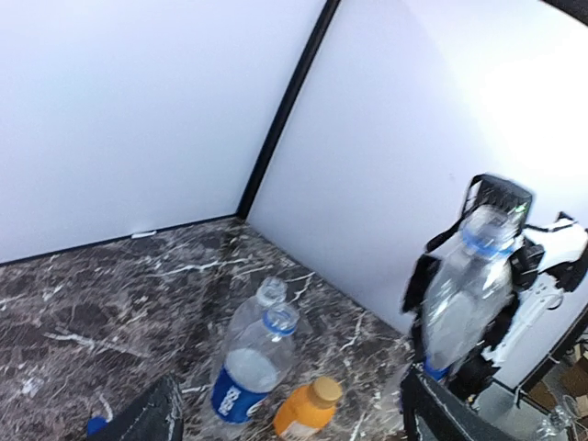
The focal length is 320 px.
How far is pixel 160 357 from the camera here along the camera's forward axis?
0.420 metres

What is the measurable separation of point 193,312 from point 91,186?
0.314m

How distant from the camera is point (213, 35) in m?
0.568

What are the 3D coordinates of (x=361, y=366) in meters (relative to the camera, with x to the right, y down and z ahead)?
(0.151, 0.290, 0.578)

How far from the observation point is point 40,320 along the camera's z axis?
1.182 ft

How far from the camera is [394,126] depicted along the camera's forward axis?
2.459 feet

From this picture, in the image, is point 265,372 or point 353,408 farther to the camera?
point 353,408

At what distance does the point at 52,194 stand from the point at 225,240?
1.467ft

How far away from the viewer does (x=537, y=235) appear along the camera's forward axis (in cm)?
33.4

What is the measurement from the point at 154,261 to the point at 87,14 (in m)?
0.483

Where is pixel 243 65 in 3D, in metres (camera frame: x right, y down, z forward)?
(-0.102, -0.373, 0.688)

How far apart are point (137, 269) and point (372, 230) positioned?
586mm

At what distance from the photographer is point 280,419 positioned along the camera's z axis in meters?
0.373

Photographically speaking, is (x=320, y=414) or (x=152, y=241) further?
(x=152, y=241)

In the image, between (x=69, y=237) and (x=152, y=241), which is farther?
(x=152, y=241)

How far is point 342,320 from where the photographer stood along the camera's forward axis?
27.40 inches

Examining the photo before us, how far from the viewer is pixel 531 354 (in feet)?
2.026

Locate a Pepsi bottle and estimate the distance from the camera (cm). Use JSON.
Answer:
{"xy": [249, 368], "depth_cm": 27.6}

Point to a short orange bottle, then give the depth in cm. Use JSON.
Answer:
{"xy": [308, 410], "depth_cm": 34.2}

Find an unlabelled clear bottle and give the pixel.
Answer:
(265, 298)
